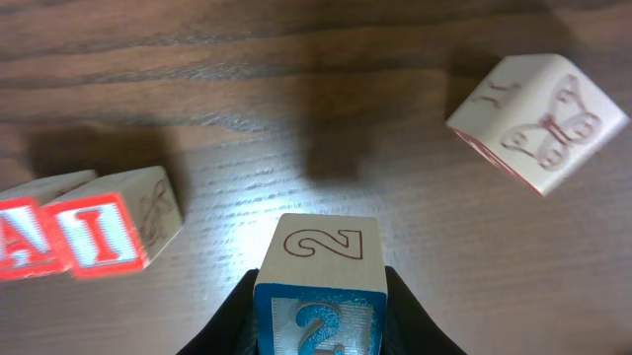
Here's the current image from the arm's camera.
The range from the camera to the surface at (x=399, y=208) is 0.133 metres.
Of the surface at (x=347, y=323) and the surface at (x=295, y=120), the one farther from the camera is the surface at (x=295, y=120).
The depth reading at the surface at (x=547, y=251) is 0.136 metres.
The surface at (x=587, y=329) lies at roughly 0.148 metres from the camera.
